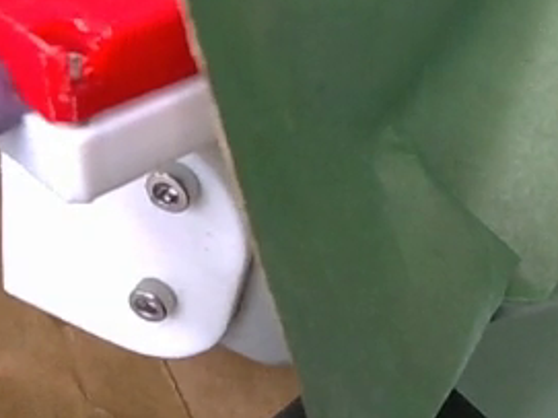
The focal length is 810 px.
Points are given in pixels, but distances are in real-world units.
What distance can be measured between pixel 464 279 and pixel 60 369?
91 mm

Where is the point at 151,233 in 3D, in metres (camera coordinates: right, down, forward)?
(-0.015, 0.003, 0.098)

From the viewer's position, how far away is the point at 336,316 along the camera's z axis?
0.263ft

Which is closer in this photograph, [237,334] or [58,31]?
[58,31]

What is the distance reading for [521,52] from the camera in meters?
0.109

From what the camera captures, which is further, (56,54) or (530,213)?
(530,213)

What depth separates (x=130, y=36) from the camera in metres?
0.066

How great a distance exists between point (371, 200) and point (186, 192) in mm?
20

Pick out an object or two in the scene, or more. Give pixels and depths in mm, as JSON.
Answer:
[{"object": "paper bag", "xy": [556, 36], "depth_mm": 111}]

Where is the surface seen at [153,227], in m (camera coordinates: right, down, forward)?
(-0.014, 0.002, 0.097)

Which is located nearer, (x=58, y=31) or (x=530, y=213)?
(x=58, y=31)

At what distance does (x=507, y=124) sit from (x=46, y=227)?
61 millimetres

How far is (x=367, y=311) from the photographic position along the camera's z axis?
0.084 m

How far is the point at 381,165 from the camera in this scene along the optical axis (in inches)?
3.70

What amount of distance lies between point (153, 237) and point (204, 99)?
0.085 ft

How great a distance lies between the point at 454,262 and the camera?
0.098 m

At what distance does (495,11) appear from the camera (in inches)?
4.18

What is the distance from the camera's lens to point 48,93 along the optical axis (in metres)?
0.064
